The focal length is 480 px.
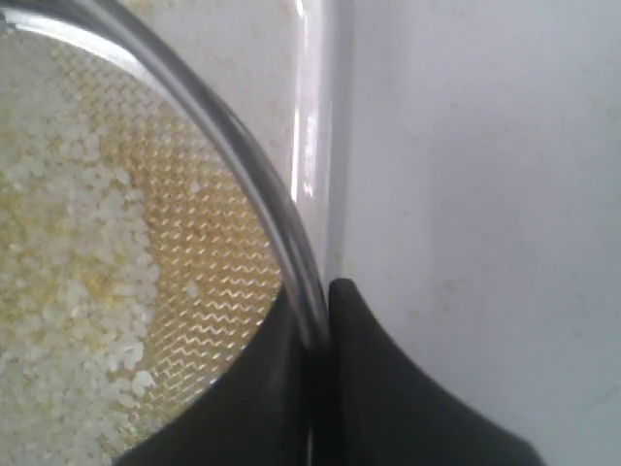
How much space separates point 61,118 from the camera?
6.18 inches

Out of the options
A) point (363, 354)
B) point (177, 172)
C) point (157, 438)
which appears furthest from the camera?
point (177, 172)

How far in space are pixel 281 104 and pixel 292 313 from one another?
0.398ft

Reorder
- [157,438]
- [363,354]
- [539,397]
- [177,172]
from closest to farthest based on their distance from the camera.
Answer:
[157,438] < [363,354] < [177,172] < [539,397]

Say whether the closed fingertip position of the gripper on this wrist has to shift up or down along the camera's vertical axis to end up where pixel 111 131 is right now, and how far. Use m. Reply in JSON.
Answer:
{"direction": "up", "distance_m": 0.058}

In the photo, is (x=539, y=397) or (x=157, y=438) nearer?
(x=157, y=438)

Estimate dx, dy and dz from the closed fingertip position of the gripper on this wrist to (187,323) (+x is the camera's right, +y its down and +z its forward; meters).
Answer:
(-0.039, 0.004, 0.035)

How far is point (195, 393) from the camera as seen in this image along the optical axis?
0.505 ft

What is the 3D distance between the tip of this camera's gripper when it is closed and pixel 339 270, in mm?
81

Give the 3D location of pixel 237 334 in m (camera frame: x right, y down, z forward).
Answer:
(-0.023, 0.039, 0.151)

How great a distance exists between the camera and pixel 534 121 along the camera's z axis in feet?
0.634

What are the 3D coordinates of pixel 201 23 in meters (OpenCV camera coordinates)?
(-0.048, -0.083, 0.213)

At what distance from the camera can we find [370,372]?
0.276 feet

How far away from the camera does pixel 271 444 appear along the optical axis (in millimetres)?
65

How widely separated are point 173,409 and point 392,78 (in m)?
0.151

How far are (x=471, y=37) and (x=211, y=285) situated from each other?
0.474ft

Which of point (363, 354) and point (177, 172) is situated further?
point (177, 172)

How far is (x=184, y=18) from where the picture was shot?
21.4 cm

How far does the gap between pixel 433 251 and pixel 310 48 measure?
3.98 inches

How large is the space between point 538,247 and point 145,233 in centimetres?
14.8

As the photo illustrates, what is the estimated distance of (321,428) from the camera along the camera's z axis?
3.89 inches

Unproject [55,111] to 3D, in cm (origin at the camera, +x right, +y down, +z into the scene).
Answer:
(-8.2, -3.3, 15.7)

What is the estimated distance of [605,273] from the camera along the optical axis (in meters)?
0.187

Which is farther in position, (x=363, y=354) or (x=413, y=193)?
(x=413, y=193)

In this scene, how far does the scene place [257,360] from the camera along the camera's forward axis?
87 mm

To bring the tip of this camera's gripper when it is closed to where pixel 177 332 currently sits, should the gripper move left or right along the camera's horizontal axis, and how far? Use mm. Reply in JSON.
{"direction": "left", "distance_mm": 42}

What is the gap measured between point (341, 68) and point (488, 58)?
60 millimetres
